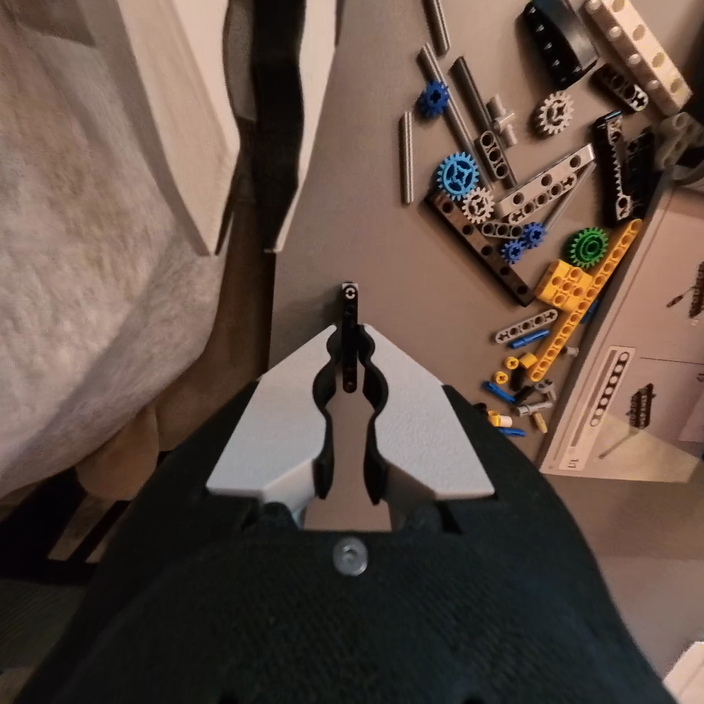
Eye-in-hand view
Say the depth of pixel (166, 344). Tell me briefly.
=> Roughly 15.1 cm.
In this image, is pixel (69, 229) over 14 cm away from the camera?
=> No.
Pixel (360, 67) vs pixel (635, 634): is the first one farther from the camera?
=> No.
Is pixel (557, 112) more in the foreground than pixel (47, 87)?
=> No.
